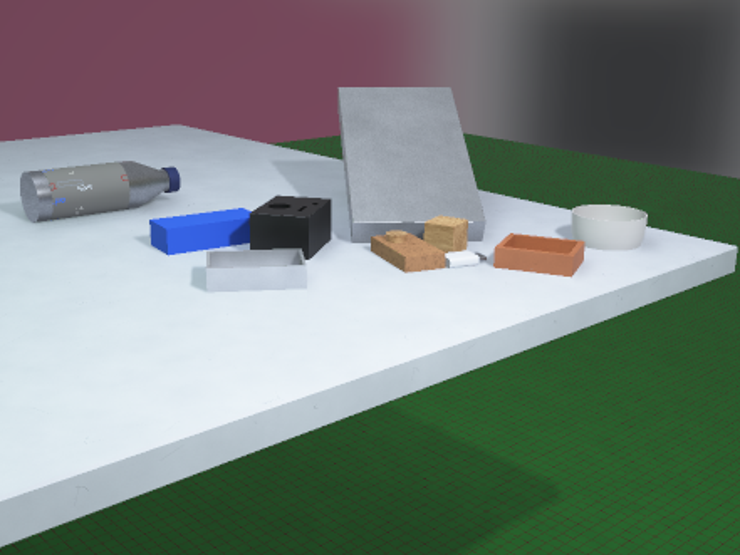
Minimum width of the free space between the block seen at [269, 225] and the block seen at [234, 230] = 0.6cm
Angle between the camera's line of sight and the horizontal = 17 deg
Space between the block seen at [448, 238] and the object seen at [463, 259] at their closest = 1.0cm
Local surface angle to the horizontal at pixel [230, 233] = 90 deg
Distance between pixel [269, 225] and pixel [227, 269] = 11.2cm
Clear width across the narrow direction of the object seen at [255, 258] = 5.0cm
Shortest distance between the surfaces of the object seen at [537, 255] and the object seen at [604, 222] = 4.5cm
